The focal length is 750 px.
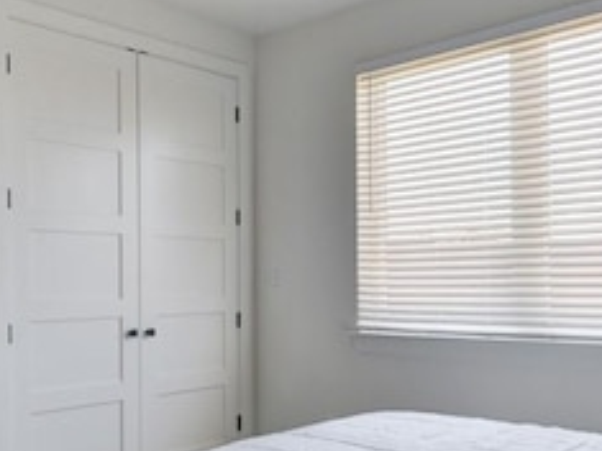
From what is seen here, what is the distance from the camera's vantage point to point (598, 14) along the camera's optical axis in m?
3.44

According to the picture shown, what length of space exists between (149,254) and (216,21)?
147cm

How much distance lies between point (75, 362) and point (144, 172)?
43.1 inches

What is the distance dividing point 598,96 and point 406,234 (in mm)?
1113

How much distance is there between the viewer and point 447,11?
397cm

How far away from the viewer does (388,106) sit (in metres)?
4.15

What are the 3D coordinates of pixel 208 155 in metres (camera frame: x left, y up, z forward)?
(0.56, 0.40, 4.44)

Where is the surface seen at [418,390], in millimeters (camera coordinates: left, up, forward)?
(-591, -860, 3895)

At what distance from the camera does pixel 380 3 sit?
4235mm

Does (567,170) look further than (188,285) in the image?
No

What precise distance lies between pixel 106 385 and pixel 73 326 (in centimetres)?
37

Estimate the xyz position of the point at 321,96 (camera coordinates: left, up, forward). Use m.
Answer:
(-0.10, 0.74, 4.46)

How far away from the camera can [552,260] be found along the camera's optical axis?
11.6ft

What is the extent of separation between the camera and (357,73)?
427 centimetres

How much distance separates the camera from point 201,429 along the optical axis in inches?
170

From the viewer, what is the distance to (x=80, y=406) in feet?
12.0

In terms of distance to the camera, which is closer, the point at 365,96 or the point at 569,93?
the point at 569,93

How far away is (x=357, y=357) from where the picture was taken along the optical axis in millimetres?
4169

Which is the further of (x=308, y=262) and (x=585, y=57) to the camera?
(x=308, y=262)

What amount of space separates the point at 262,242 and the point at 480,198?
1.45 metres

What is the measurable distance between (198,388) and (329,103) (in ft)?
5.94
